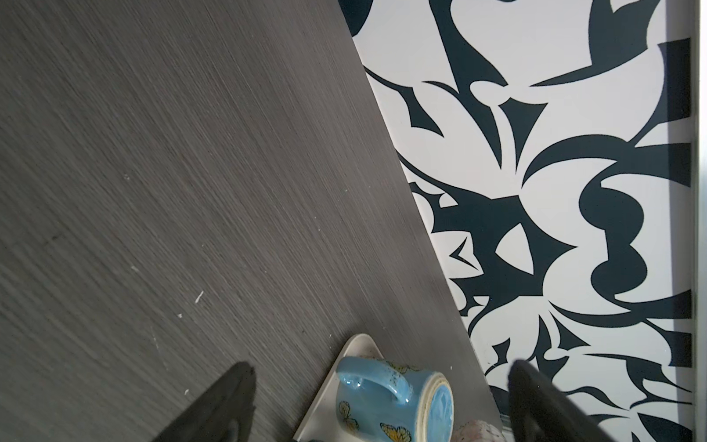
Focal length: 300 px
Q: From the camera, how far is the point at 260,223?
A: 31.0 cm
Q: Length of the straight line joining the point at 333,410 and the point at 627,359?
A: 62.0 cm
Q: Depth difference? the point at 627,359 vs. the point at 405,61.
A: 9.7 cm
Q: Find the depth of the point at 398,111.
A: 51.8 cm
Q: Next, the distance between the point at 422,288 and the point at 405,61.
A: 37.4 cm
